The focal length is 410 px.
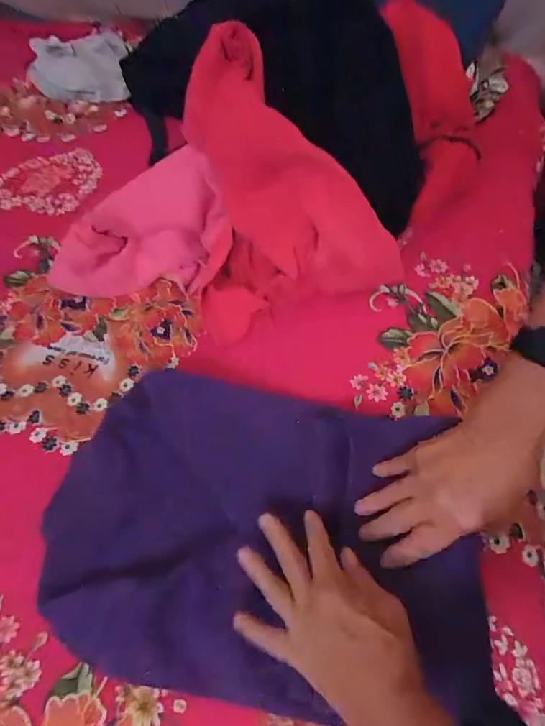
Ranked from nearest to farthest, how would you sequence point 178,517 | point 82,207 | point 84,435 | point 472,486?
point 472,486 → point 178,517 → point 84,435 → point 82,207

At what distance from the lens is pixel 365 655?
27.2 centimetres

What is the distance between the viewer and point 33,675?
0.389 metres

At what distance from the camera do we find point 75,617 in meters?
0.389

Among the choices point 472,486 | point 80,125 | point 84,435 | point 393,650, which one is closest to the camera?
point 393,650

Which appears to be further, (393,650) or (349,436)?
(349,436)

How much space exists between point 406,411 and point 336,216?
280 millimetres

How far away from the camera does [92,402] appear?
52.6cm

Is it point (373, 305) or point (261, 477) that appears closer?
point (261, 477)

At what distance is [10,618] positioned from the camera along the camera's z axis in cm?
41.2

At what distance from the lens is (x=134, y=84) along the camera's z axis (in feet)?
2.636

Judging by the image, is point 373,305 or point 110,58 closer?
point 373,305

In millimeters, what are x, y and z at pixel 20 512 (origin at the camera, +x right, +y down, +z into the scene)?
(-286, 170, 469)

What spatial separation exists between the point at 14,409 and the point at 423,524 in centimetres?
49.3

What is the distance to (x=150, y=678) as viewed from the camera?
37.1 centimetres

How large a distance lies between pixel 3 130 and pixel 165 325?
571 mm

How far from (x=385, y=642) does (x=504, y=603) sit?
21.0cm

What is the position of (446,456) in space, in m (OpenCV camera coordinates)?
(0.146, 0.078, 0.347)

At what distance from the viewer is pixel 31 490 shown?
0.479 meters

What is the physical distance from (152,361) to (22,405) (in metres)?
0.169

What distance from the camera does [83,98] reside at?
815 millimetres

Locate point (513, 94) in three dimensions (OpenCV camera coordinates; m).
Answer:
(0.488, -0.545, 0.837)

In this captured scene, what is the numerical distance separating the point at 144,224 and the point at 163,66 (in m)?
0.400
